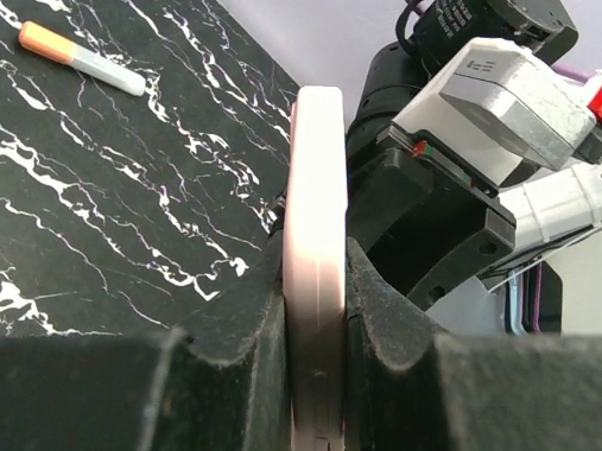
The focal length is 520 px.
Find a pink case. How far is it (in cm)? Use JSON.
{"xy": [317, 173], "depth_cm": 10.9}
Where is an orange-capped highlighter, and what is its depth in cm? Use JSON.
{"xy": [42, 40], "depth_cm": 45.0}
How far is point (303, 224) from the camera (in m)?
0.098
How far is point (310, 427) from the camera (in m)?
0.104
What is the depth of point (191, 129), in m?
0.555
